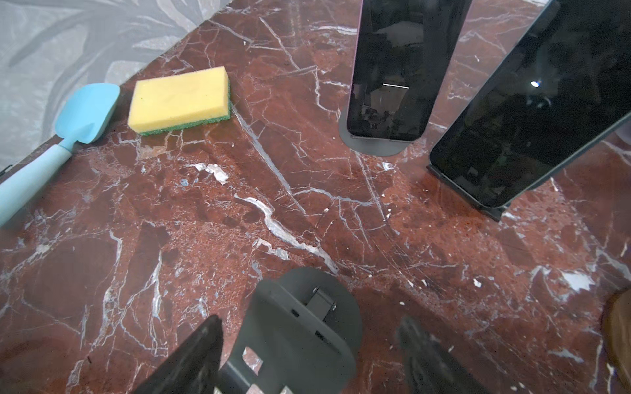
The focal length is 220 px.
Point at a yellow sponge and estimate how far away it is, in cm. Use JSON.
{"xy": [187, 100], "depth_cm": 26.6}
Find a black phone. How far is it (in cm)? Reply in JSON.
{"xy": [553, 100], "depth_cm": 14.2}
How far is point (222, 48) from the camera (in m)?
0.339
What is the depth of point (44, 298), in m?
0.205
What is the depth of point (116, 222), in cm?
23.1
